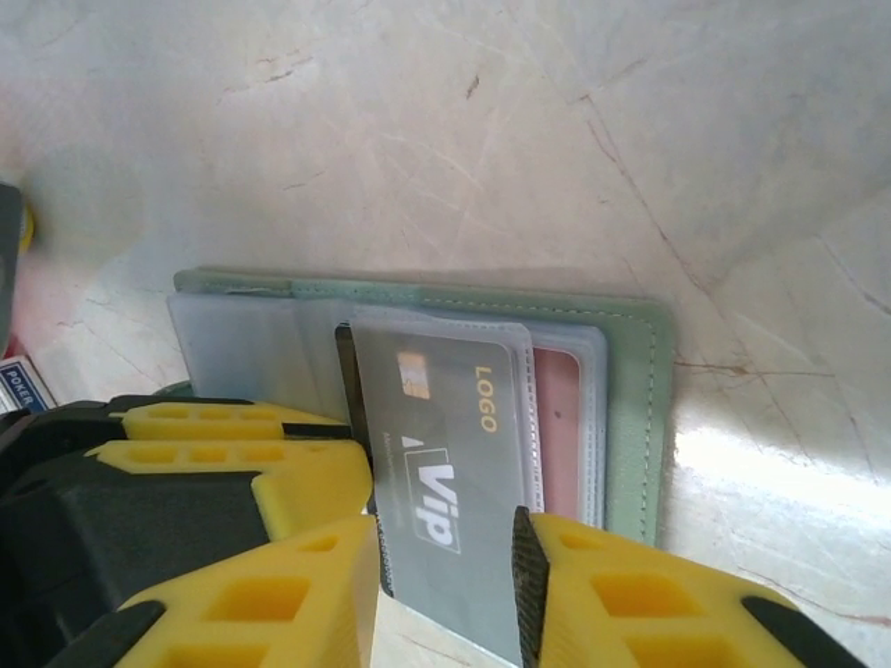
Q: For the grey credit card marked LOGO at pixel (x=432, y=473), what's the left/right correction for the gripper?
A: Left by 0.003 m.
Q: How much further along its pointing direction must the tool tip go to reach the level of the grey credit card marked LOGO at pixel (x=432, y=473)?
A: Approx. 0.039 m.
